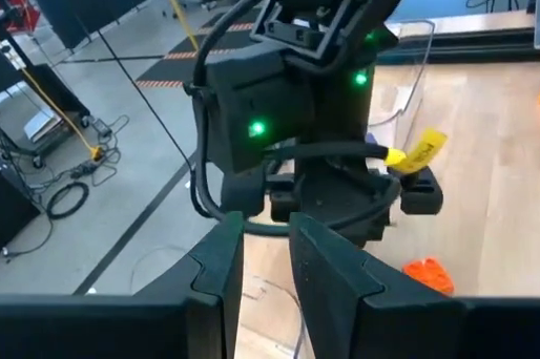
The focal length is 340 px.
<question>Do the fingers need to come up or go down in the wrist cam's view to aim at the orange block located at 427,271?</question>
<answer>Down</answer>
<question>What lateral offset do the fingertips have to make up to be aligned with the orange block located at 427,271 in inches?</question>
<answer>6.5 inches to the right</answer>
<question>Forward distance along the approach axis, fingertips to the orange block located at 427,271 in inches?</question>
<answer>6.5 inches</answer>
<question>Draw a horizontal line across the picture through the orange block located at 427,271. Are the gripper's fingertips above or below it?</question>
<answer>Above</answer>
